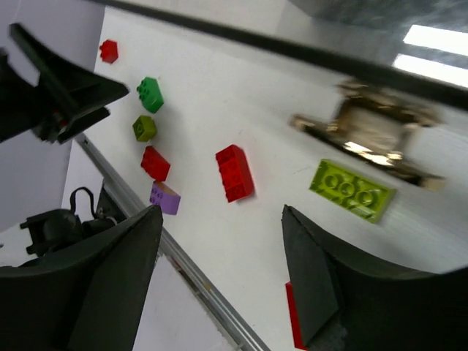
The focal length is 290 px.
If a divider were set up midway between the green brick @ (x=358, y=194) and the small dark green lego @ (x=148, y=91), which compartment would the small dark green lego @ (x=148, y=91) end up in, from the camera's view: left or right? Answer: left
Is pulling the green brick @ (x=358, y=194) to the left in the photo a way to move it away from the small dark green lego @ (x=148, y=91)? Answer: no
